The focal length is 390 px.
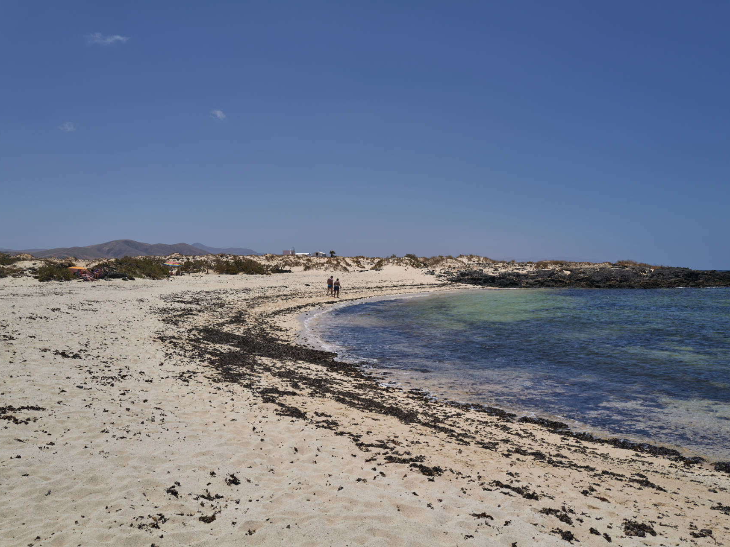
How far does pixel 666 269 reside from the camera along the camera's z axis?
48.5 meters

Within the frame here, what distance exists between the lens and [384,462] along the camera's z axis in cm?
580

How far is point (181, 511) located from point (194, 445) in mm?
1634

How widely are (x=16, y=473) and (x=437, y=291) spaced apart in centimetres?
3851

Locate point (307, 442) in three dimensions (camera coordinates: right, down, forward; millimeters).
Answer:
(-905, 2707, 6287)

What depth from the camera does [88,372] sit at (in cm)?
849

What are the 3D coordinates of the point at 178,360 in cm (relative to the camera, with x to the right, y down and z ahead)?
(-489, 230, 1043)

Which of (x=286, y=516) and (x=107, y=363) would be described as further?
(x=107, y=363)

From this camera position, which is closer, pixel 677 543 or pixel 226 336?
pixel 677 543

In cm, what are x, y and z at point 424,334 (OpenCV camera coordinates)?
(288, 295, 1865)

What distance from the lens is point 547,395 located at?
10.3m

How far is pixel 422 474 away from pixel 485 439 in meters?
2.27

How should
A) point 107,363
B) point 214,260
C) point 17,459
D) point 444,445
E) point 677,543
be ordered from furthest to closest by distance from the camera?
point 214,260 → point 107,363 → point 444,445 → point 17,459 → point 677,543

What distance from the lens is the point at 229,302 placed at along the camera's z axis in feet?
78.3

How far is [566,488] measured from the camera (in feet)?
17.4

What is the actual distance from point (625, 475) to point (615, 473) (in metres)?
0.14

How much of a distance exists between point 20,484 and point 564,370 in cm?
1338

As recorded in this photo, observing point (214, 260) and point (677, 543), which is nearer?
point (677, 543)

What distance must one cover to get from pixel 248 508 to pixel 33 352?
8183 mm

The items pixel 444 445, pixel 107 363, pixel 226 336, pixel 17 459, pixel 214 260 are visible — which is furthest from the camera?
pixel 214 260

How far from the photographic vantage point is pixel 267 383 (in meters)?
9.48

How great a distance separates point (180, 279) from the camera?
33.0 meters

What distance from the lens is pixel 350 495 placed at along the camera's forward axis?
4826mm
